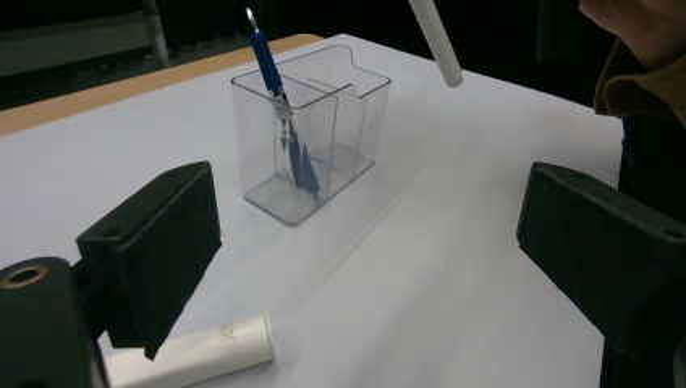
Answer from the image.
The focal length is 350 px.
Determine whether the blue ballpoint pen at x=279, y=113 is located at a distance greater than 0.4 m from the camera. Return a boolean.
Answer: False
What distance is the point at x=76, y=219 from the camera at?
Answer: Approximately 0.260 m.
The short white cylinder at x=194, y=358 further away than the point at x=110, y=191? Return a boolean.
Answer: False
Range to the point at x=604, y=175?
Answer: Approximately 0.380 m.
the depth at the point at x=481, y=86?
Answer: Approximately 0.554 m.
